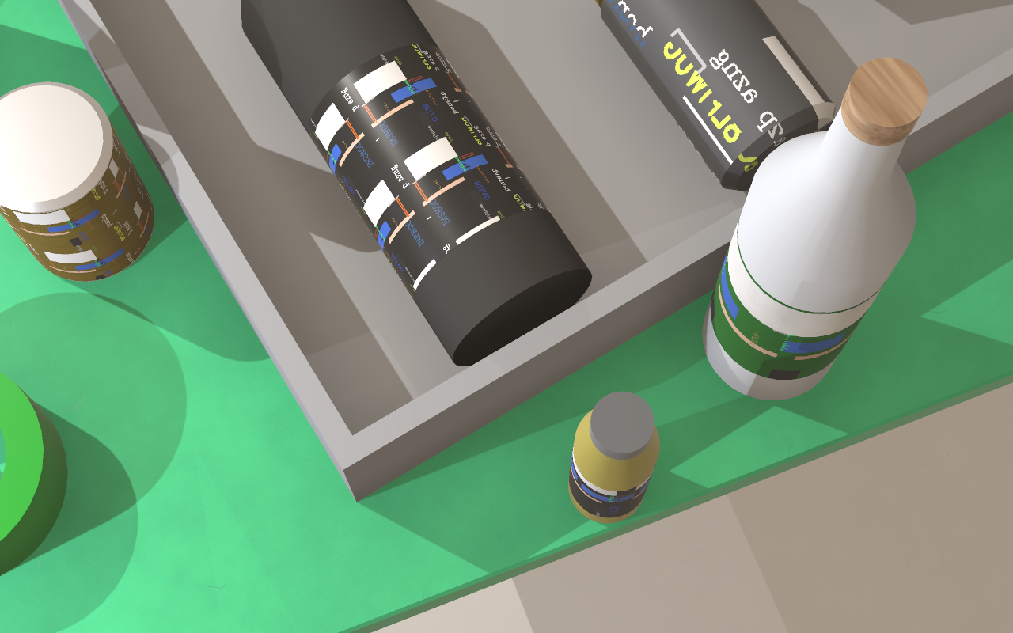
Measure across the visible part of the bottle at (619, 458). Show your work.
Physical size: about 4.1 cm
Endpoints: (573, 443), (653, 470)
Apparent size = sqrt((653 - 573)^2 + (470 - 443)^2) = 84 px
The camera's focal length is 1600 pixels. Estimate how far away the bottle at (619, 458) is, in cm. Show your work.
Depth = focal length * physical size / apparent size = 1600 * 4.1 / 84 = 78.1 cm
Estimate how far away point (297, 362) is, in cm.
82.1
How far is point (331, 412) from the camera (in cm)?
81.2
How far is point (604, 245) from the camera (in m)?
0.919
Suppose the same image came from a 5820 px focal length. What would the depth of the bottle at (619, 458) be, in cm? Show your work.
Depth = focal length * physical size / apparent size = 5820 * 4.1 / 84 = 284.1 cm
